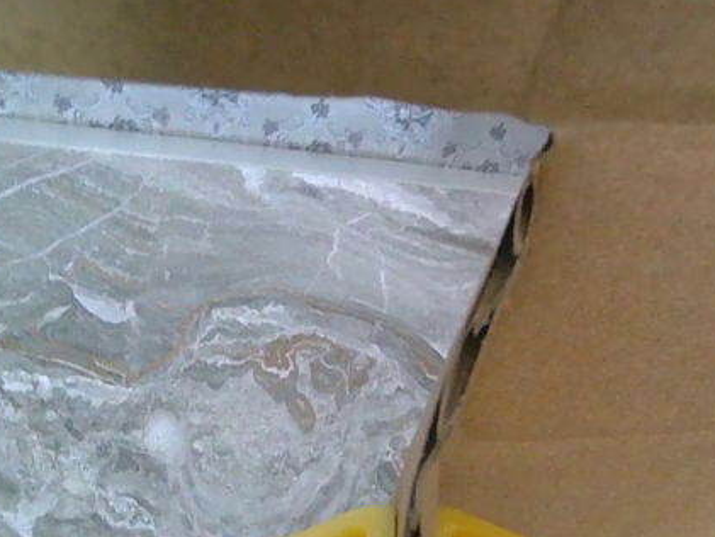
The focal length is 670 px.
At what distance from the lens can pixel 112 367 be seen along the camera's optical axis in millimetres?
282

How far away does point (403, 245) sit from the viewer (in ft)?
1.200

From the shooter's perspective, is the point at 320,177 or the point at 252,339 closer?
the point at 252,339

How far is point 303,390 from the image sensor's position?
0.294 meters

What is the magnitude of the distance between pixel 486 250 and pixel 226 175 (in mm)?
151

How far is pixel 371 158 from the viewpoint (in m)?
0.415

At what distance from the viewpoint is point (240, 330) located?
30.8 cm

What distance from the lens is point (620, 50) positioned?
0.054 meters

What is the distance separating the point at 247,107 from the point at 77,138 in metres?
0.094

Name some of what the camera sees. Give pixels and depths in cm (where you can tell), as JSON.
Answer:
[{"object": "bench", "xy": [99, 347], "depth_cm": 28.7}, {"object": "paper box", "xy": [692, 313]}]

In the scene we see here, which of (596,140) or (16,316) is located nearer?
(596,140)

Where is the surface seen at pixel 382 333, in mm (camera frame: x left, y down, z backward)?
(-13, 32, -323)

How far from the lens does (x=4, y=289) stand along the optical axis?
296 millimetres

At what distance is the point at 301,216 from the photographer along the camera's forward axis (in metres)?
0.364

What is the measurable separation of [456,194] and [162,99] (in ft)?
0.588

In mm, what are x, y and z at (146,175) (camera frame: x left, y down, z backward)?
(110, -48, -359)

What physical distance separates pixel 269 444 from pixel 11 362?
10.9 centimetres

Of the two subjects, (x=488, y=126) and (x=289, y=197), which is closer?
(x=289, y=197)
